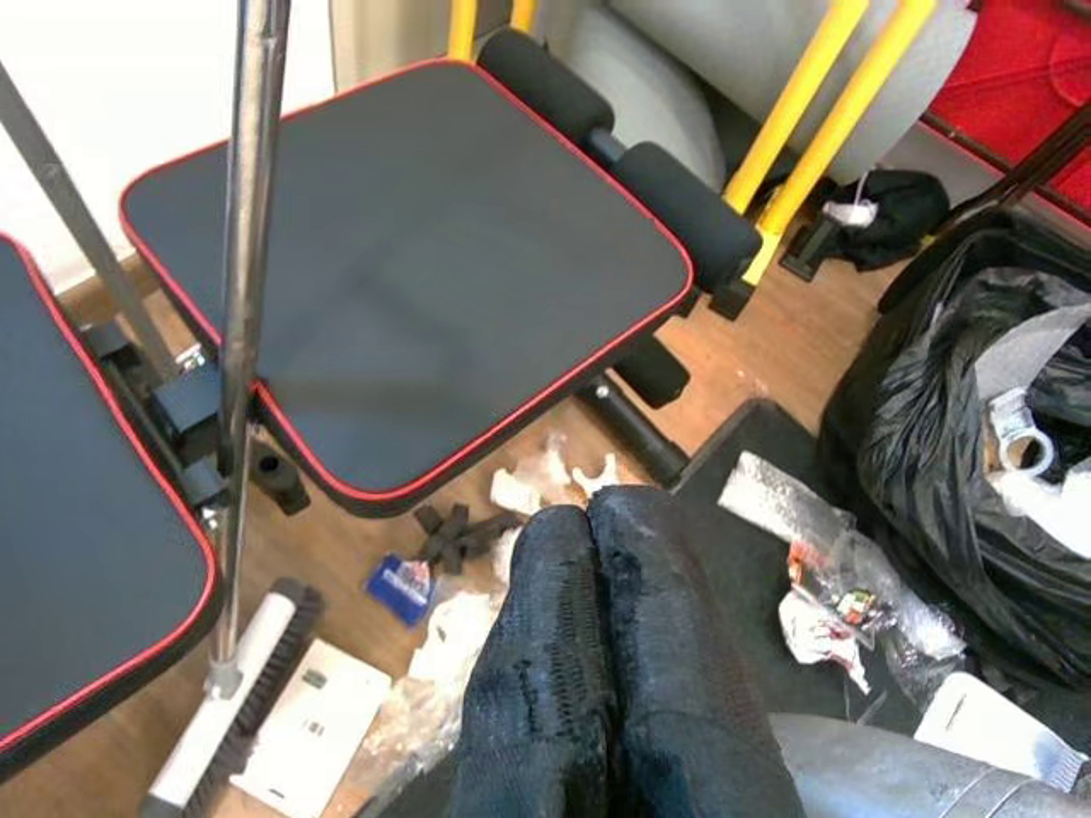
Operator: Trimming the image from the bottom edge upward, which of the small blue packet @ (x=408, y=583) or the white card @ (x=316, y=725) stays visible longer?
a. the small blue packet b. the white card
Robot: a.
Operator: Counting pixel rows from the top of the image, which of the small blue packet @ (x=408, y=583) or the white card @ (x=316, y=725) has the higher row index?
a. the white card b. the small blue packet
Robot: a.
